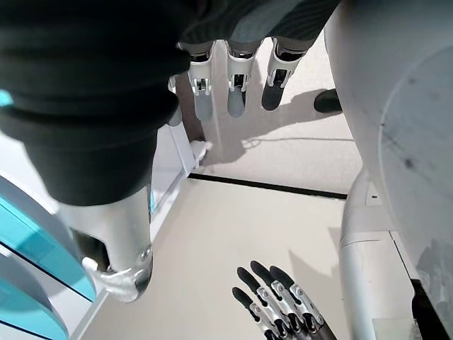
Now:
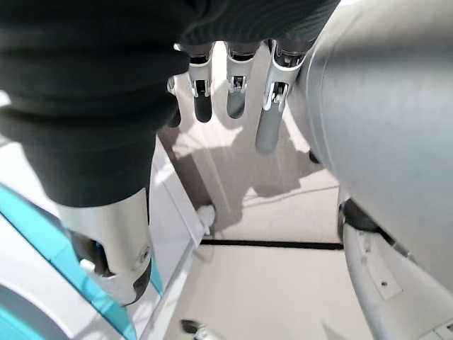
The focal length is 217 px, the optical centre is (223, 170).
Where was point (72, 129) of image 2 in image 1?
on the gripper
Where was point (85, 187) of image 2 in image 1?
on the gripper
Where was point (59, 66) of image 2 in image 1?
on the gripper
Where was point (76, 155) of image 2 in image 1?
on the gripper
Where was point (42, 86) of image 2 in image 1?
on the gripper
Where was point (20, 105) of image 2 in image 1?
on the gripper
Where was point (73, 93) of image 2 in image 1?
on the gripper
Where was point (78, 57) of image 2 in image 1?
on the gripper
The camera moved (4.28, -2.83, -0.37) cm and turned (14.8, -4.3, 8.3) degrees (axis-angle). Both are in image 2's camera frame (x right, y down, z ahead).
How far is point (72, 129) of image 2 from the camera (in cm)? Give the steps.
Same point in image 1: it moves with the camera, so can't triangulate
Estimated depth ≈ 4.7 cm
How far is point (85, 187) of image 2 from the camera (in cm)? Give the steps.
Same point in image 1: it moves with the camera, so can't triangulate
Estimated depth ≈ 5.5 cm
